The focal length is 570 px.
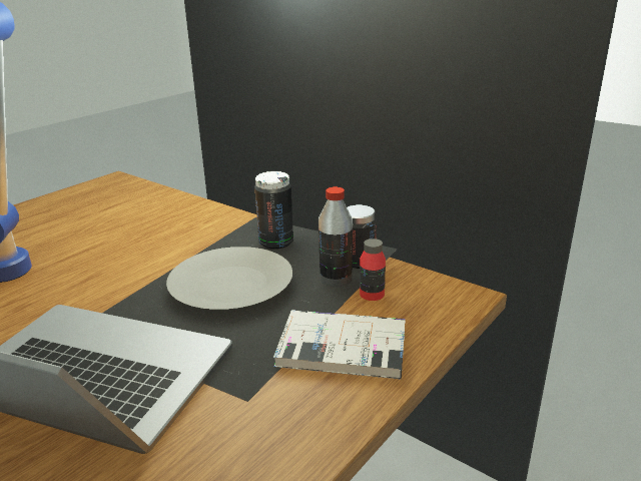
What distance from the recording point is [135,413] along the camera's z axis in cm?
71.7

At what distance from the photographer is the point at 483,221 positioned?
51.59 inches

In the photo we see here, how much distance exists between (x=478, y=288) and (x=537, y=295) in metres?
0.366

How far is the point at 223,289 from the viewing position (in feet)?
3.290

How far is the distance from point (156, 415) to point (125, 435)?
9.0 centimetres

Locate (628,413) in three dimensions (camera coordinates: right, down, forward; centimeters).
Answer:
(94.4, 53.0, 178.8)

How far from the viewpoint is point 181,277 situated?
102.4 centimetres

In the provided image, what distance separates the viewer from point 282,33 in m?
1.467

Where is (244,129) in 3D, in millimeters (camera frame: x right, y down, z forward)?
(-222, -325, 1682)

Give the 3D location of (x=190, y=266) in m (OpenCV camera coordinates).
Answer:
(-0.240, 0.047, 1.057)

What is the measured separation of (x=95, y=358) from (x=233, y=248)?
0.363 meters

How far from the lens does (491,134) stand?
48.18 inches

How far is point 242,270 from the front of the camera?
1063mm

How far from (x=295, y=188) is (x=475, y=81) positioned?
614 millimetres

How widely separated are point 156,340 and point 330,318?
26.4 centimetres

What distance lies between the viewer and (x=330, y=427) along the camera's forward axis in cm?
70.9

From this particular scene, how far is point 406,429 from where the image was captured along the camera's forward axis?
5.641 ft
